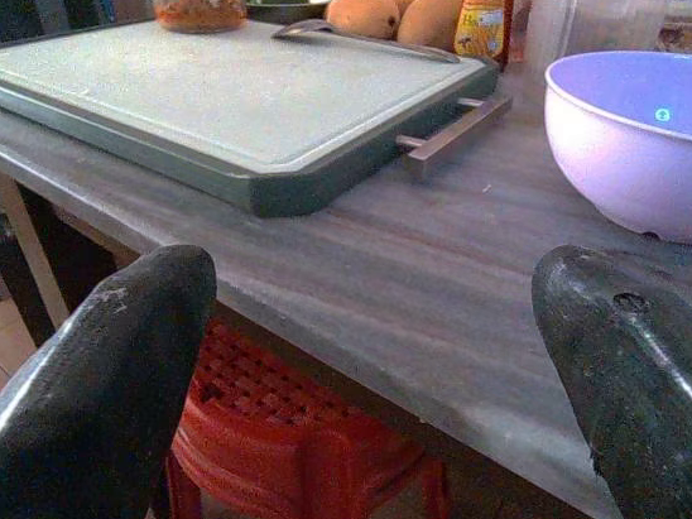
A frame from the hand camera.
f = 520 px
Which is nearer in depth, pixel <265, 124> or pixel <652, 193>? Return JSON.
Answer:
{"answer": "pixel <652, 193>"}
From where this photo was taken, how far away is pixel <621, 207>? Measure in centimetres. Return JSON.
Answer:
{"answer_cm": 22.4}
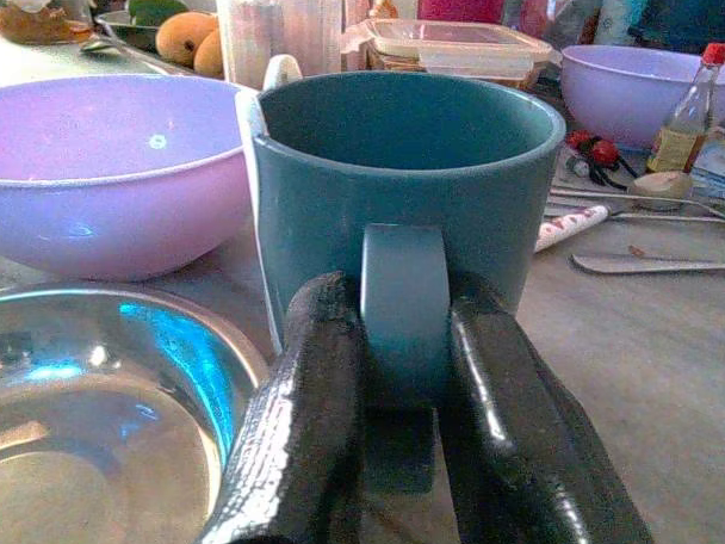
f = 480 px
Which is nearer in depth, pixel <248, 26> or pixel <420, 487>? Return JSON.
Answer:
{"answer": "pixel <420, 487>"}
From where this photo was taken, how far away is pixel <502, 239>? Measure in centimetres. Return JSON.
Answer:
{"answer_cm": 9.5}
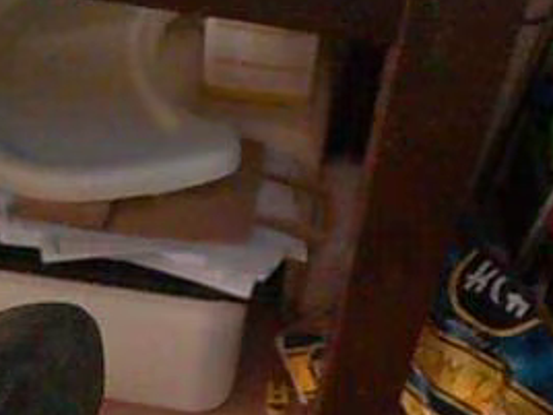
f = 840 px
Which is nearer in depth, pixel <541, 228> or pixel <401, 240>? Return JSON.
Answer:
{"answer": "pixel <401, 240>"}
From where this photo was taken, how far away is pixel <459, 102>? Measure in centimetres. Return JSON.
Answer:
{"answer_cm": 47.2}
